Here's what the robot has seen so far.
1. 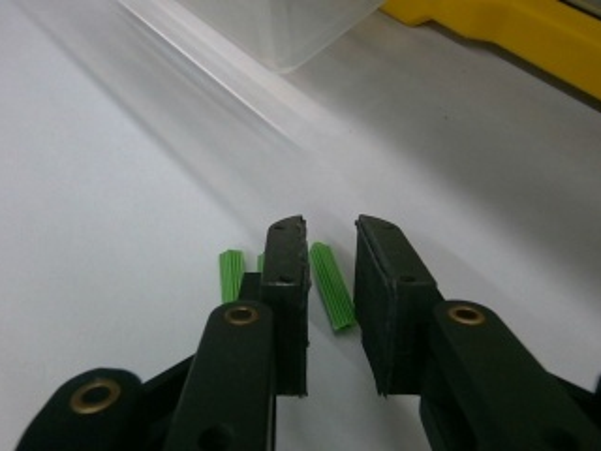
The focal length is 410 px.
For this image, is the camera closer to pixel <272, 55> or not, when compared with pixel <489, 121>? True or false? true
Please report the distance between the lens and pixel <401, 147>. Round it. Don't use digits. fourteen centimetres
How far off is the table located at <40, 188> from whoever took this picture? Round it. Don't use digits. thirteen centimetres
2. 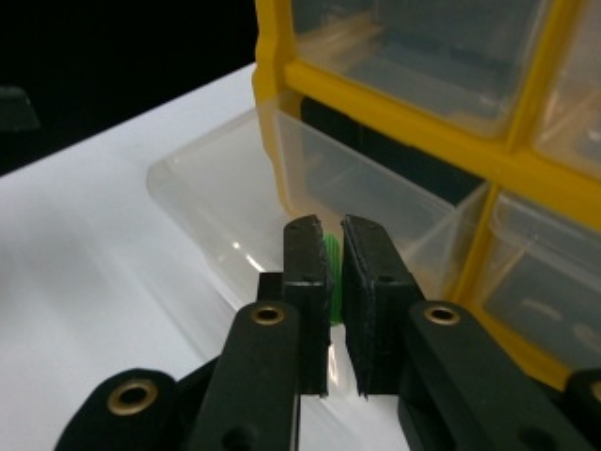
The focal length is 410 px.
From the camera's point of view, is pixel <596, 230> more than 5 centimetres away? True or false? true
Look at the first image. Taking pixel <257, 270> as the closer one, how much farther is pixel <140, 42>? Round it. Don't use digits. five centimetres
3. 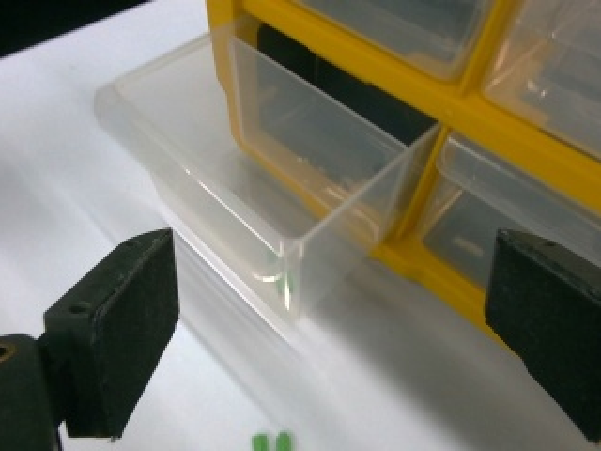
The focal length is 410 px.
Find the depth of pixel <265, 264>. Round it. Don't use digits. thirteen centimetres
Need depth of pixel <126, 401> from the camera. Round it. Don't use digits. seven centimetres
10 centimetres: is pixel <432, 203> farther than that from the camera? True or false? true
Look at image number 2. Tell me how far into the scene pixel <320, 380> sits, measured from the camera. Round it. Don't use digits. eight centimetres
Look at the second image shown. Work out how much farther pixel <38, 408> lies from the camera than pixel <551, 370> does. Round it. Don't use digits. three centimetres
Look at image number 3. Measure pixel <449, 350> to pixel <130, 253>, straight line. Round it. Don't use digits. nineteen centimetres
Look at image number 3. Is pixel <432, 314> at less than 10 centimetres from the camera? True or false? false
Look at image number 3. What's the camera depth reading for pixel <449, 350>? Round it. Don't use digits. twenty-two centimetres
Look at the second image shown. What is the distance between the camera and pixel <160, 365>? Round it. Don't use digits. twenty-three centimetres
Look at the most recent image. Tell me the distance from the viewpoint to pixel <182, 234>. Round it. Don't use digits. twenty-six centimetres
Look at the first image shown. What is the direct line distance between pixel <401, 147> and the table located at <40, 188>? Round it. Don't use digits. twelve centimetres
